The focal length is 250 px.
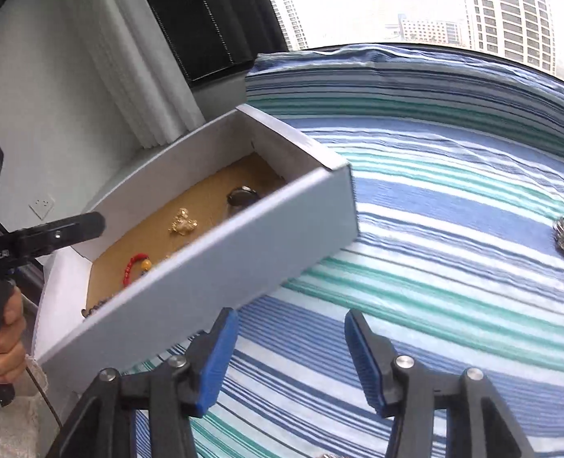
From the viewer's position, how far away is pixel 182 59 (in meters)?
0.761

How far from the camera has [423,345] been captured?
175 millimetres

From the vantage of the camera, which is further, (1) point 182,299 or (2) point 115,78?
(2) point 115,78

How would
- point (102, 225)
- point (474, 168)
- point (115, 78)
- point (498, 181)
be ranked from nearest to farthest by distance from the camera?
point (102, 225)
point (498, 181)
point (474, 168)
point (115, 78)

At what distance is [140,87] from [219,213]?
23.73 inches

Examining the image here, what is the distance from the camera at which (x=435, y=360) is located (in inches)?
6.37

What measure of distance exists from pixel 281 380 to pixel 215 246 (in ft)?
0.442

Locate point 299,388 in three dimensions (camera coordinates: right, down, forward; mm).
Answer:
(14, 141, 187)

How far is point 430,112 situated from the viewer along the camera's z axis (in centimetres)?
38.6

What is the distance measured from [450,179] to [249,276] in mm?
294

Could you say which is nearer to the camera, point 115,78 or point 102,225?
point 102,225

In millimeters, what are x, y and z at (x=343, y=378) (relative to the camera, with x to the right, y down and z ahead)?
(52, 128, 182)

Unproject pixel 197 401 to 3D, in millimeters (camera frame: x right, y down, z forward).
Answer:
(-27, 53, 60)

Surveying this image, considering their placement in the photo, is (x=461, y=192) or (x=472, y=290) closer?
(x=472, y=290)

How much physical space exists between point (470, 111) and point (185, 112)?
77.9 cm

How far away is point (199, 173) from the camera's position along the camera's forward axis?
18.35 inches

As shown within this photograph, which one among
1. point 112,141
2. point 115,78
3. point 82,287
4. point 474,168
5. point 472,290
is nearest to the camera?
point 472,290

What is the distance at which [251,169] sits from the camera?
17.37 inches

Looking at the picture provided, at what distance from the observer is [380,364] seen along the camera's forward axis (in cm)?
7.2

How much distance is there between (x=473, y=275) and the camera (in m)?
0.195

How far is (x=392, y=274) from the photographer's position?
23.1 centimetres

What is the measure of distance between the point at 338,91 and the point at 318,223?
15.38 inches

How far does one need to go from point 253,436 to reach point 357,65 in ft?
1.997
